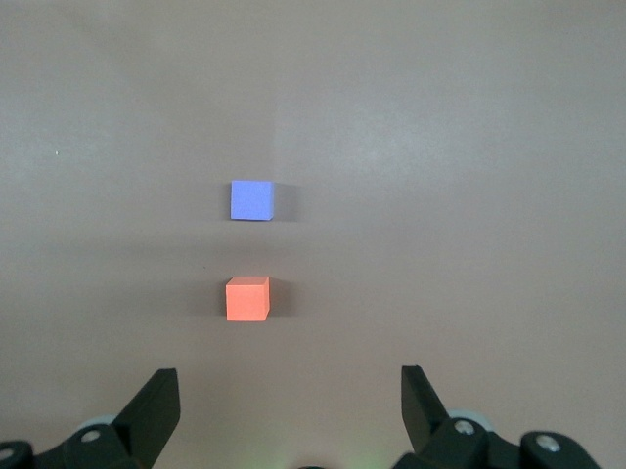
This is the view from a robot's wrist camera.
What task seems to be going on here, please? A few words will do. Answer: Possibly picking up or stacking blocks
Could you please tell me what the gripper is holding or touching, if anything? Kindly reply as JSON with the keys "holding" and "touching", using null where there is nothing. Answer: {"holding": null, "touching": null}
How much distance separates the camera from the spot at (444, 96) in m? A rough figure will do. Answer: The camera is separated from the spot at (444, 96) by 0.62 m.
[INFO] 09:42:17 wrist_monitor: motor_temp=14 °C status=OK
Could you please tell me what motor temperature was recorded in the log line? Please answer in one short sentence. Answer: The recorded motor temperature was 14 °C.
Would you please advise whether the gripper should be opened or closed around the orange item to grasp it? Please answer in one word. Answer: Closed
